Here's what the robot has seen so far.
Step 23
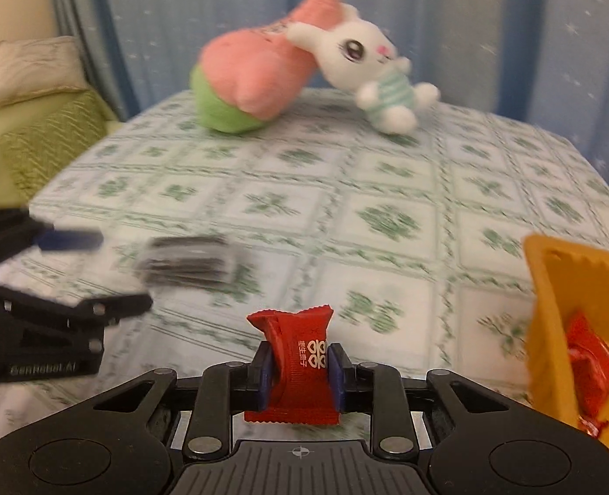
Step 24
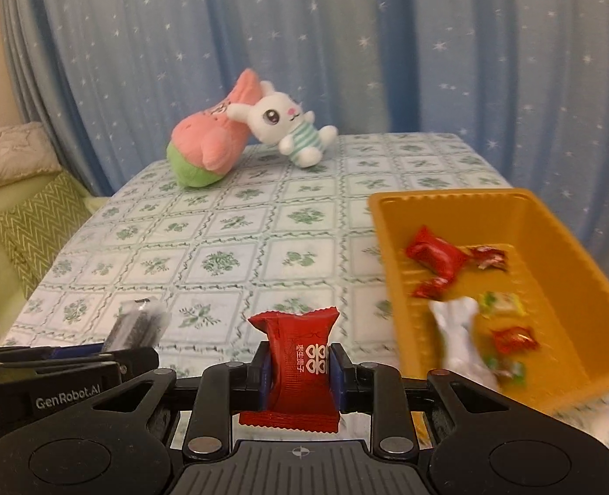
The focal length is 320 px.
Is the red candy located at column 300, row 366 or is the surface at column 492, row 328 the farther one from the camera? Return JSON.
{"value": "surface at column 492, row 328"}
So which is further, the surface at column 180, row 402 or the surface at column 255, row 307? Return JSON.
{"value": "surface at column 255, row 307"}
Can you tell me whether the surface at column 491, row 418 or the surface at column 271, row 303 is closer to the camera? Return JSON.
{"value": "surface at column 491, row 418"}
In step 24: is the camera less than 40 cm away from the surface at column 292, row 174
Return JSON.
{"value": false}
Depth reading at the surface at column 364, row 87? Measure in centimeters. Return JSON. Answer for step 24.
{"value_cm": 67.9}
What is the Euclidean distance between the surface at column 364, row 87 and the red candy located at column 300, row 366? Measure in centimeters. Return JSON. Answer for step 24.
{"value_cm": 70.5}
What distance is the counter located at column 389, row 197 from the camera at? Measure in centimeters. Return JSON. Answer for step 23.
{"value_cm": 28.4}
